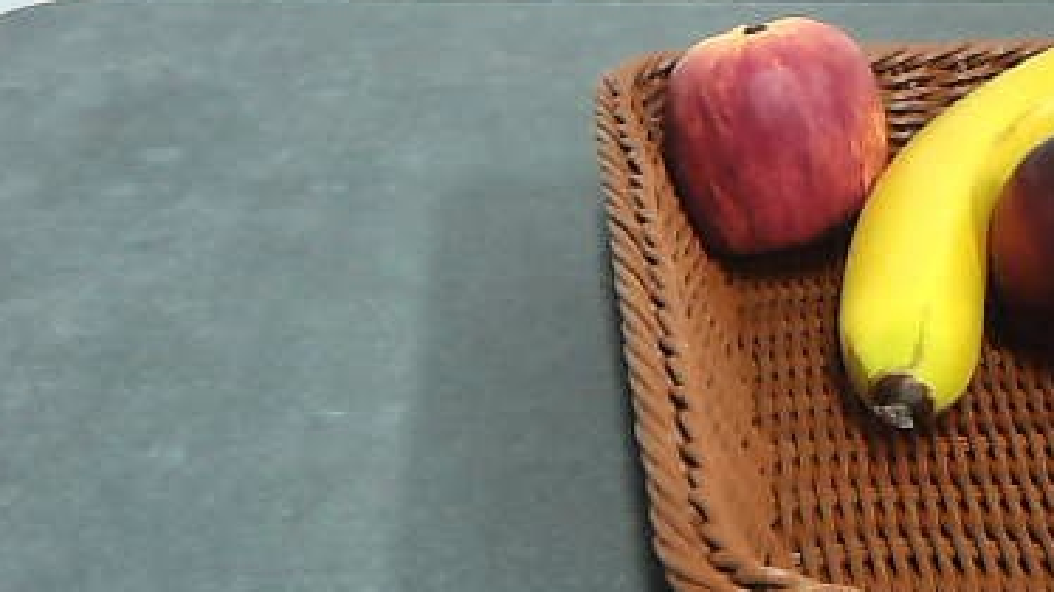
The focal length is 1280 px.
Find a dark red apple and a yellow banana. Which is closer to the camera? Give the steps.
Dark red apple: at (773, 108), depth ≈ 38.3 cm
Yellow banana: at (911, 288), depth ≈ 33.7 cm
Comparison: 33.7 < 38.3
Closer to the camera: yellow banana
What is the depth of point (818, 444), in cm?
34.2
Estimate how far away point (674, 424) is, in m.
0.262
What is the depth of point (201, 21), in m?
0.658
